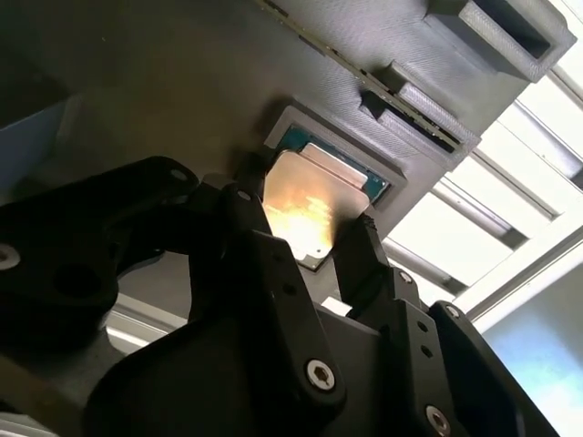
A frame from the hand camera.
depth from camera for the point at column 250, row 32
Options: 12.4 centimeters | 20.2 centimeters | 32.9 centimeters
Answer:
12.4 centimeters
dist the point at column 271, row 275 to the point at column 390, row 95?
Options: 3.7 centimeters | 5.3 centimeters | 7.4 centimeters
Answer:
7.4 centimeters
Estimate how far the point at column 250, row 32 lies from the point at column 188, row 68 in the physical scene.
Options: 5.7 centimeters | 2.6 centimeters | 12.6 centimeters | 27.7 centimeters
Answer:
2.6 centimeters
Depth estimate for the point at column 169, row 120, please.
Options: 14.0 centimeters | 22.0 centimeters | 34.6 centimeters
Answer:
14.0 centimeters
